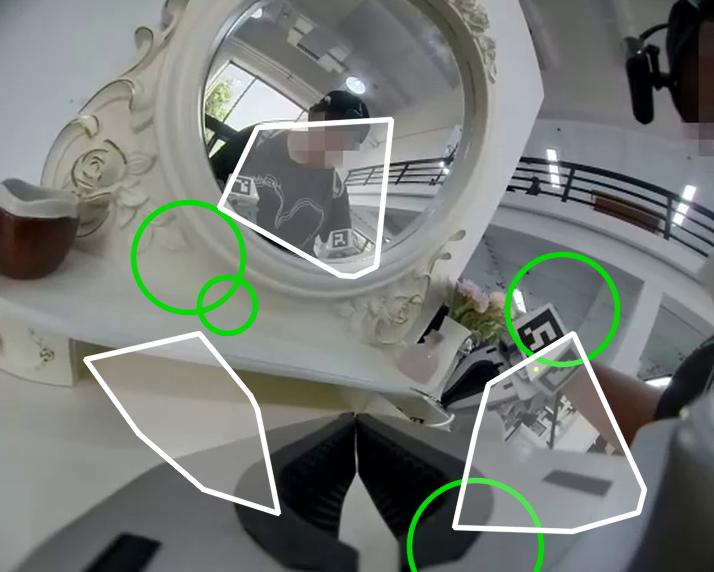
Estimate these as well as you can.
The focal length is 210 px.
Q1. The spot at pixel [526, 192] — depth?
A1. around 2346 millimetres

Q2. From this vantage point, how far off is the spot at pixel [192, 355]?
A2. around 147 millimetres

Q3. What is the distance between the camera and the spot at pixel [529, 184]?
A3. around 2345 millimetres

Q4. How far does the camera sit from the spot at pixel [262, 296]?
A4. around 278 millimetres

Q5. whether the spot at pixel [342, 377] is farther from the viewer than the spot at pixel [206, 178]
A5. yes

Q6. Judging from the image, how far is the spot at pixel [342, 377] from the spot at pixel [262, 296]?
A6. around 155 millimetres

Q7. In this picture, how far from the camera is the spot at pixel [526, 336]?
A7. around 221 millimetres

